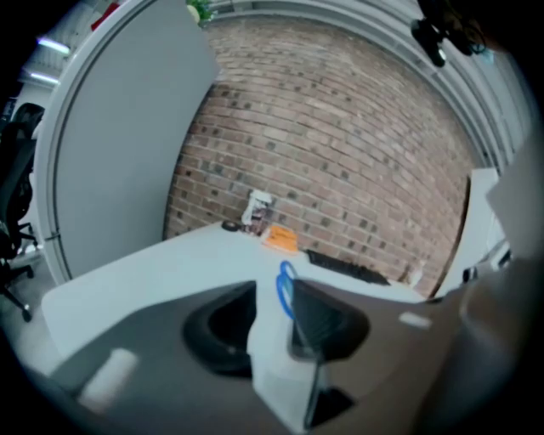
Q1. What's the spatial distance between the spot at (229, 167) and the spot at (202, 183), in mm?
A1. About 153 millimetres

Q2. Can you see whether the spot at (202, 183) or the spot at (246, 239) is farther from the camera?
A2. The spot at (202, 183)

Q3. If you measured straight from the spot at (246, 239) to the spot at (300, 138) with a ruler, what would you get, in mm?
A3. About 487 millimetres

Q4. Give me the direct distance from the spot at (169, 169) to the spot at (348, 245). In mm, please.
A4. About 909 millimetres

Q5. I'd like the distance from the camera to the spot at (300, 138). In mm, please.
A5. About 504 millimetres

Q6. If I'm looking through this camera, how far away is the spot at (348, 245), in mm?
A6. About 562 millimetres

Q7. Along the viewing direction, how far away is the spot at (229, 167), in mm?
A7. About 544 millimetres

Q8. What's the distance to the spot at (169, 169) from the camera position, in mm?
A8. About 468 millimetres

